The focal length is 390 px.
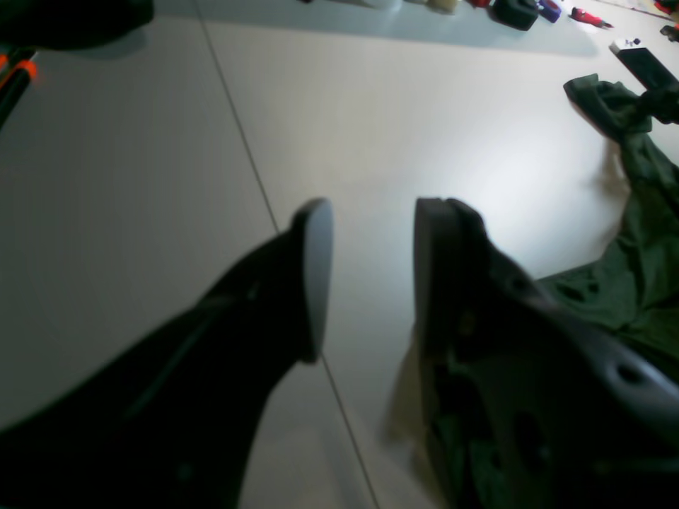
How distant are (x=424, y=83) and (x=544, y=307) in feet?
1.51

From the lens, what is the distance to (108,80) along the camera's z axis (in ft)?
1.11

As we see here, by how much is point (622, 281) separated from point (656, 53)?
0.77 m

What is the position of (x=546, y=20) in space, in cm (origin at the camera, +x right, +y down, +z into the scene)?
(39.1, -44.4, 68.7)

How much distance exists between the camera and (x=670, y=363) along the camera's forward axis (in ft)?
1.11

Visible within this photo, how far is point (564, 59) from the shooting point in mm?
632

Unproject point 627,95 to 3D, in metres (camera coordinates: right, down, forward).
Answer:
(0.469, -0.260, 0.576)

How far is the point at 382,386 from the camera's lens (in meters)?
0.28

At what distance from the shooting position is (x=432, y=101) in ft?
1.50

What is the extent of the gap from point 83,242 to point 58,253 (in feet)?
0.05

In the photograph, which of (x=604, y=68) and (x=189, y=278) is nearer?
(x=189, y=278)

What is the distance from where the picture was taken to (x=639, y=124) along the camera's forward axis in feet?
1.81

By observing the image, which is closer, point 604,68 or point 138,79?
point 138,79

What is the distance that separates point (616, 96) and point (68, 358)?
760 millimetres

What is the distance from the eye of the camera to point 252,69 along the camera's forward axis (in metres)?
0.39

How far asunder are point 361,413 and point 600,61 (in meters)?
0.80

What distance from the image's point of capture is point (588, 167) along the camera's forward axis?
0.49 meters

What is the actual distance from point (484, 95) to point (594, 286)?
0.29 m

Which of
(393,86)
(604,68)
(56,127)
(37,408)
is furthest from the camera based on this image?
(604,68)

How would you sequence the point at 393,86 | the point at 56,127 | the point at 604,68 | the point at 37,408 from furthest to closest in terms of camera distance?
the point at 604,68 → the point at 393,86 → the point at 56,127 → the point at 37,408

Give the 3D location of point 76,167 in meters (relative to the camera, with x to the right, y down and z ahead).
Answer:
(-0.185, -0.061, 0.294)

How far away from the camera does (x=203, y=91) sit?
361mm
